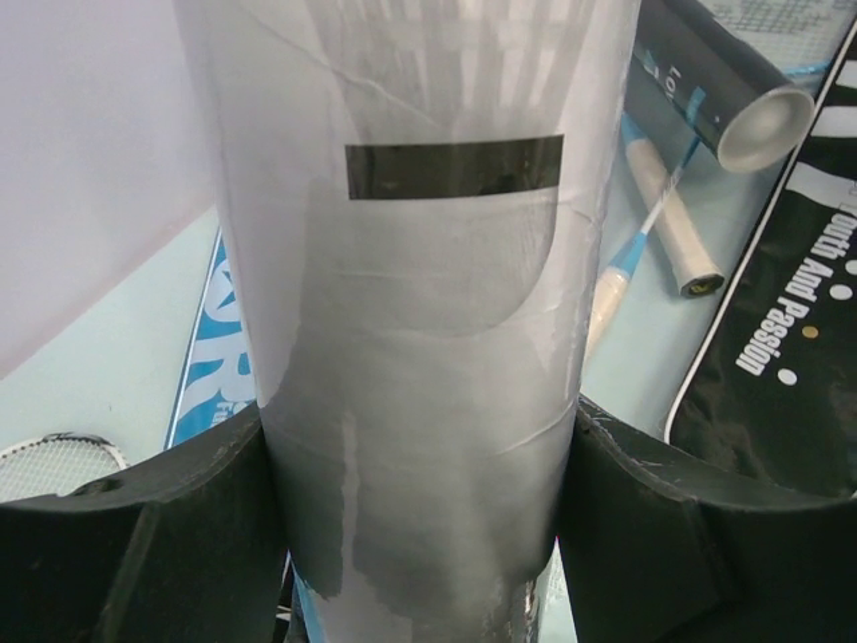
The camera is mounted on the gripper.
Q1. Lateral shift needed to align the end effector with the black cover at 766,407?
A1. Roughly 20.6 cm to the right for the black cover at 766,407.

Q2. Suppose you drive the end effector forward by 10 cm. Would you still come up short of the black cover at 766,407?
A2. no

